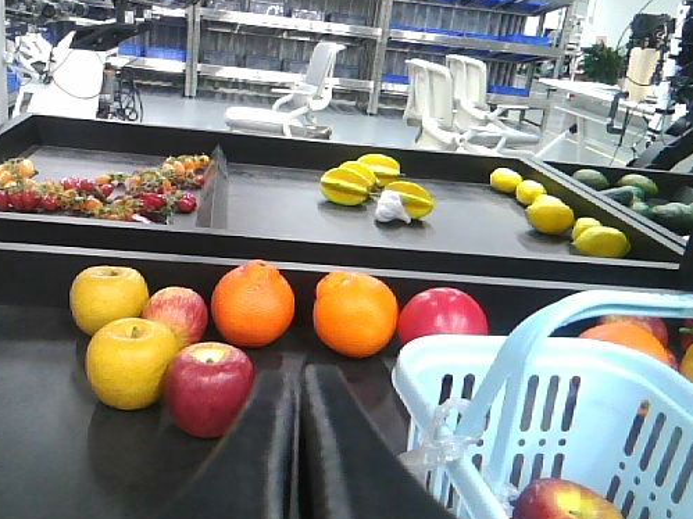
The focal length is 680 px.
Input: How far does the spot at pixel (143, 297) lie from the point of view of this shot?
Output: 72.0 centimetres
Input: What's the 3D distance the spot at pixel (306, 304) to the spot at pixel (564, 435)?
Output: 37.2 centimetres
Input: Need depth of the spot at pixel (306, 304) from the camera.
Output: 82.1 centimetres
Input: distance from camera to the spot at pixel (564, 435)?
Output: 52.2 centimetres
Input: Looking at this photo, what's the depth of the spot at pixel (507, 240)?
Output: 124.7 centimetres
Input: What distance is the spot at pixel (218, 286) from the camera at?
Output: 74.4 centimetres
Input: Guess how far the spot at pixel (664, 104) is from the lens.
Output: 279.3 centimetres
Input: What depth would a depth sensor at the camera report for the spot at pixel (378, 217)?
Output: 125.1 centimetres
